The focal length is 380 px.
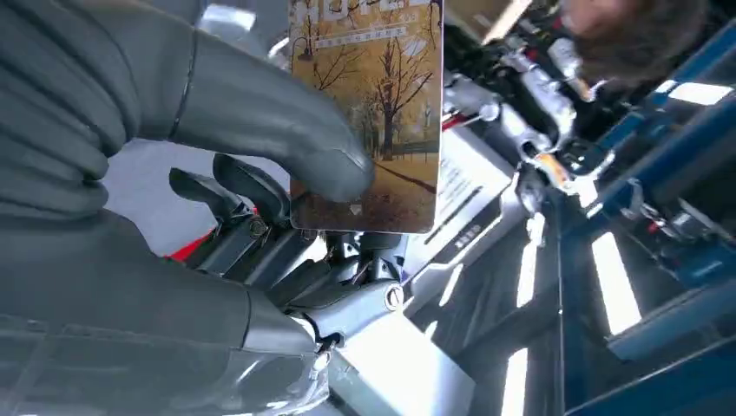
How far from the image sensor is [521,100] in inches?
72.52

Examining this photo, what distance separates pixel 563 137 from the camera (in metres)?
1.83

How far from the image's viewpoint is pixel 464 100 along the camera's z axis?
1766mm

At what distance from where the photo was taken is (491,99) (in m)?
1.70

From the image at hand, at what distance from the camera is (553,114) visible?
1.79 metres

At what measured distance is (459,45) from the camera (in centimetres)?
191.9

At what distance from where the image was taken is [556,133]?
71.00 inches
